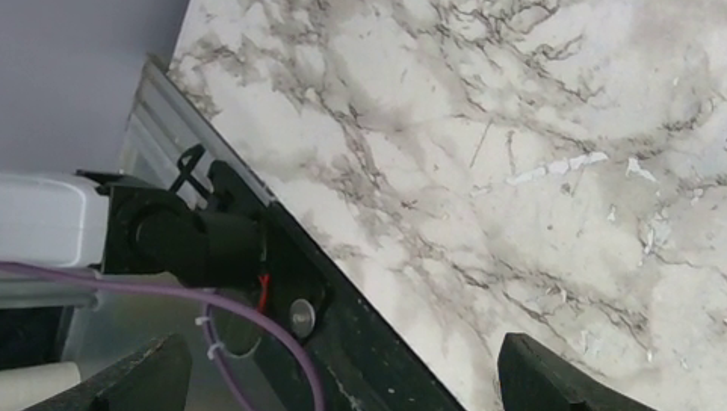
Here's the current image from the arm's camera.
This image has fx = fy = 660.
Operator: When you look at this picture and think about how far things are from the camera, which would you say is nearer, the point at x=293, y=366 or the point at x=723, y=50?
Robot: The point at x=723, y=50
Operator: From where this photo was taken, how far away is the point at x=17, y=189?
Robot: 40.3 cm
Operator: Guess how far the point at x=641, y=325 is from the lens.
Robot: 32.1 cm
